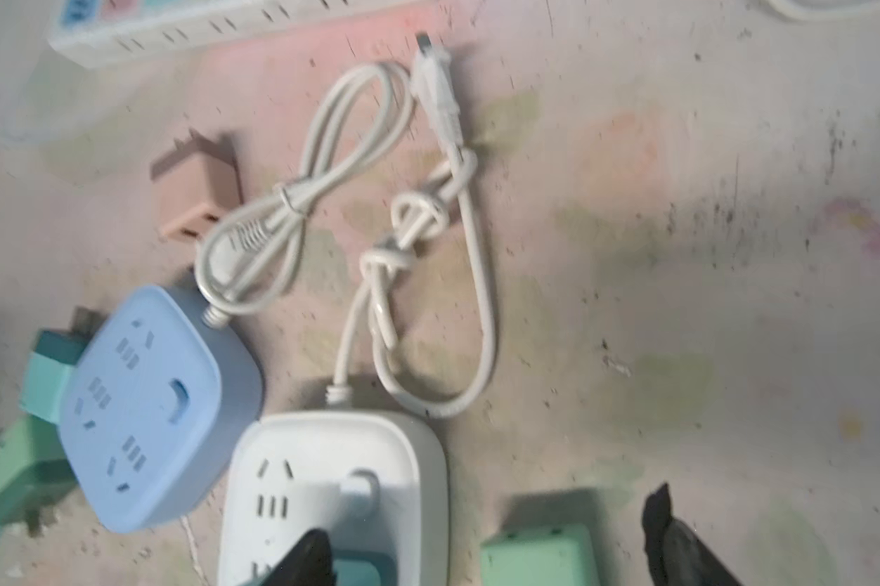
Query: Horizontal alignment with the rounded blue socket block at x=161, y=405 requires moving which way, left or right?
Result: left
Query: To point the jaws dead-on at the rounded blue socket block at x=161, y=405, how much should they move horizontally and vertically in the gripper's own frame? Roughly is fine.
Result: left by 7 inches and down by 3 inches
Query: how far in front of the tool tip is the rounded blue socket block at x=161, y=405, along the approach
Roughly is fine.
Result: 5 inches
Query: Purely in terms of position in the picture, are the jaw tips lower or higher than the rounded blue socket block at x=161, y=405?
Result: lower
